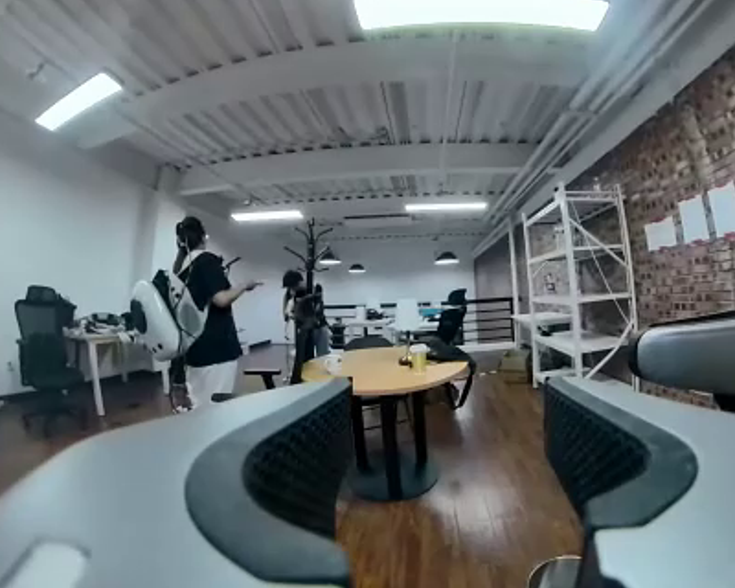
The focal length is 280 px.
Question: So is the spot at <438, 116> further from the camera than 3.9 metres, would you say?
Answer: no

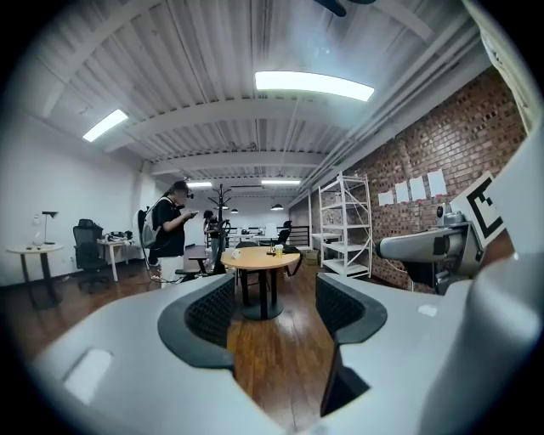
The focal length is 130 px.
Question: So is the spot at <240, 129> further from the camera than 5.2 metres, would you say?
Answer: no

